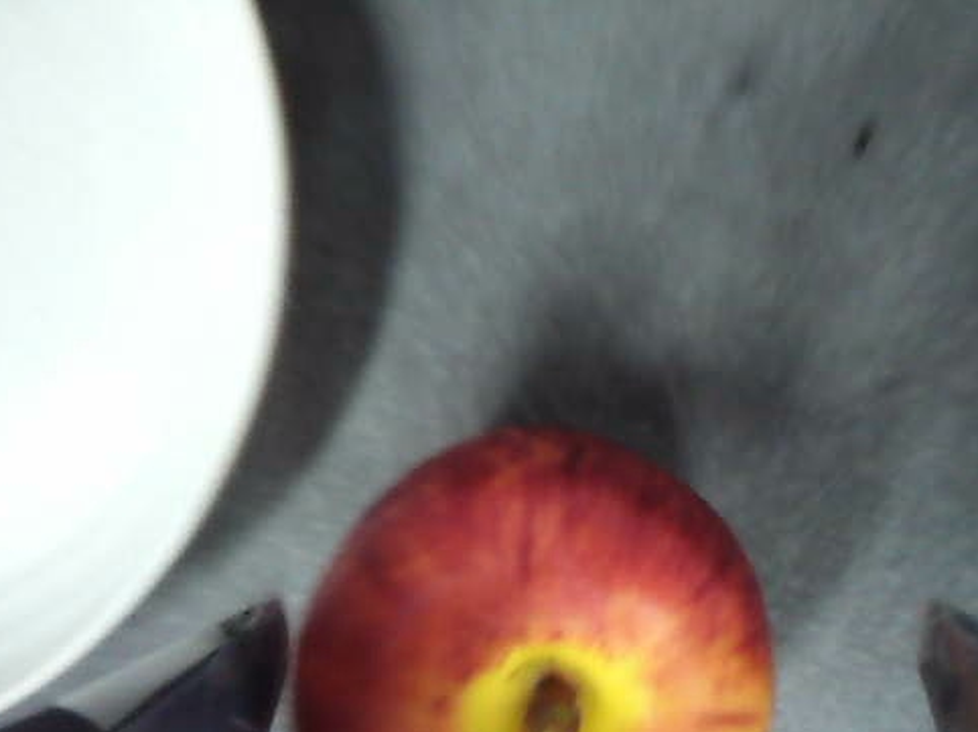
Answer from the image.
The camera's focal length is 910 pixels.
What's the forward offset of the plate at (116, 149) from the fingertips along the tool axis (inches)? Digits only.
2.3
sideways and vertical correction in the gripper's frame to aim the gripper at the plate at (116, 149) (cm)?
left: 8.8 / up: 6.3
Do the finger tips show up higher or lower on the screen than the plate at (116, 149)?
lower
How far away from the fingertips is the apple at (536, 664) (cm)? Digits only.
1.8
